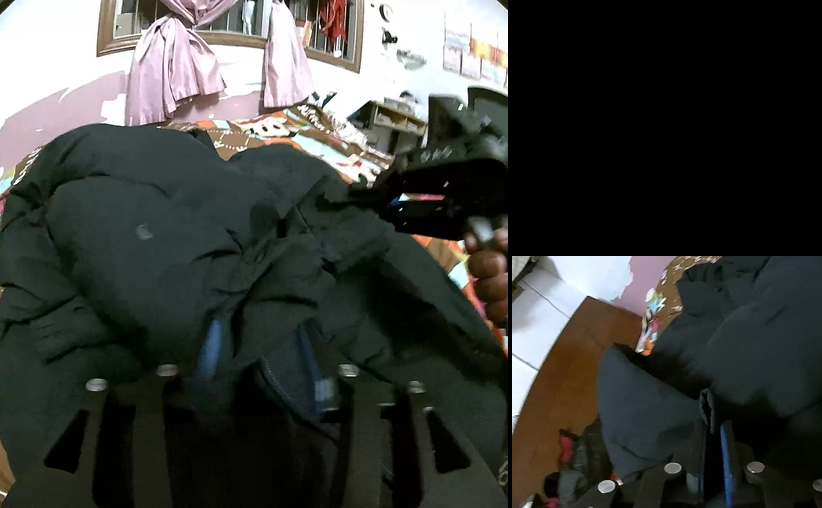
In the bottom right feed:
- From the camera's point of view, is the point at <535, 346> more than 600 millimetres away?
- Yes
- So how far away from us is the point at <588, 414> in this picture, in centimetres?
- 107.8 centimetres
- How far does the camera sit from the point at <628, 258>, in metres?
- 1.174 metres
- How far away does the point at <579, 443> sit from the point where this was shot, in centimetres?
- 80.6 centimetres
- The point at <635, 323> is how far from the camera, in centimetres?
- 146.1 centimetres
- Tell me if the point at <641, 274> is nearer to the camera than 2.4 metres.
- Yes
